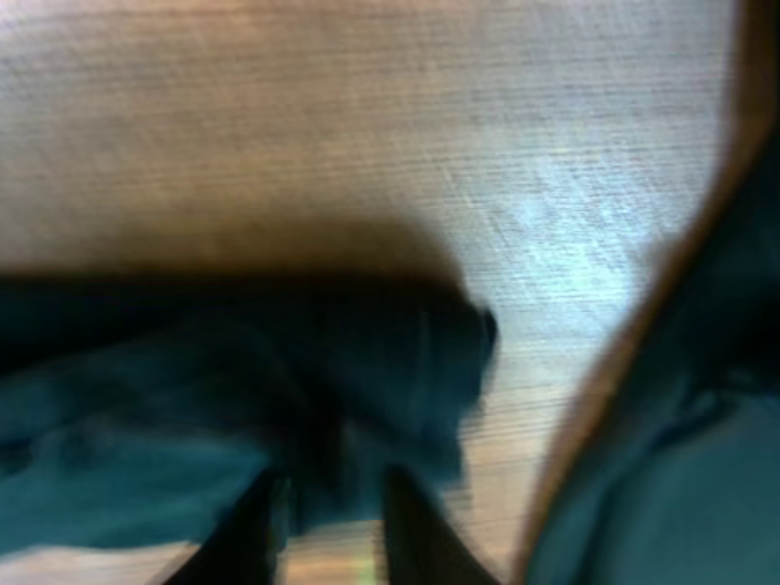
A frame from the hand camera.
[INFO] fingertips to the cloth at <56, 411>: 7.7 cm
